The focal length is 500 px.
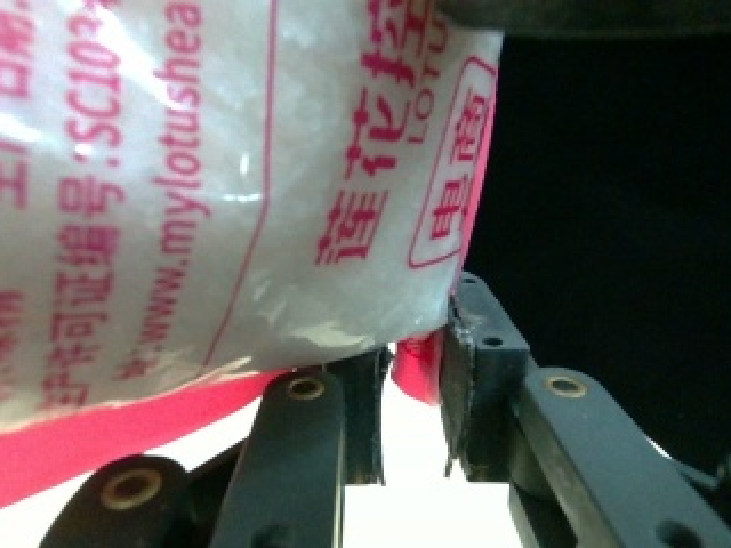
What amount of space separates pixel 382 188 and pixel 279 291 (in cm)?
1.8

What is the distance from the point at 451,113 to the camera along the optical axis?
0.06 meters

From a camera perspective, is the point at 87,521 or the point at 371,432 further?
the point at 371,432

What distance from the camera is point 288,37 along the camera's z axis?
0.153 feet

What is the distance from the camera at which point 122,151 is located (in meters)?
0.04

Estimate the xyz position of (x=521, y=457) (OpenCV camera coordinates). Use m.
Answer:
(0.024, 0.028, 0.075)

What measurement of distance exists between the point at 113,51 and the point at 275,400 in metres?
0.05

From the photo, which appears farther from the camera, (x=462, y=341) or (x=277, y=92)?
(x=462, y=341)

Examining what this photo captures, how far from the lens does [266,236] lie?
0.06m

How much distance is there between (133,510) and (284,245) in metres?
0.03

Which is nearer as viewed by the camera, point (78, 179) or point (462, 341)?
point (78, 179)

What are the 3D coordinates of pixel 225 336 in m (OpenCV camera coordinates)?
(-0.018, 0.008, 0.062)

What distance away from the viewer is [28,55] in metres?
0.04

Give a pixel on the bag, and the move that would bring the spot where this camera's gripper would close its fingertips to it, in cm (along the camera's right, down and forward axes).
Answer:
(163, 172), offset (-2.8, -1.6, -6.7)

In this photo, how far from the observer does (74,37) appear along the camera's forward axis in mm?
40

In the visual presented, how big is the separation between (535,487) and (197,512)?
4.7 cm

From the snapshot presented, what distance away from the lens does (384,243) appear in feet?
0.22

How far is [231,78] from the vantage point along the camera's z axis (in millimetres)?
46
